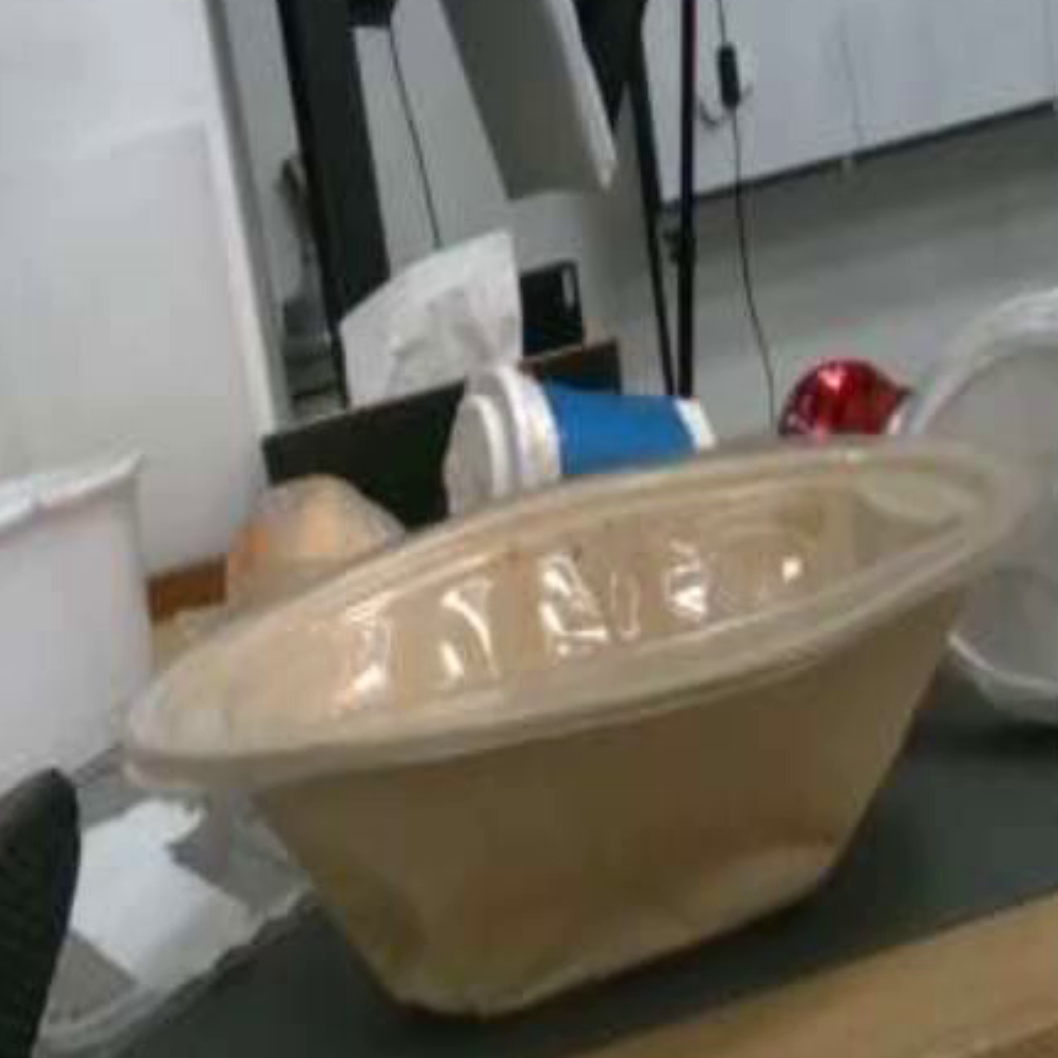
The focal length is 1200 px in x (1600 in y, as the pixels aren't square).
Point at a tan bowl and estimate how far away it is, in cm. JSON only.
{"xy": [583, 727], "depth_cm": 20.3}
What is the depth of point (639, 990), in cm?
25.7
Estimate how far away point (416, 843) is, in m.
0.226
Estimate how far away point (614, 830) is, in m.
0.232
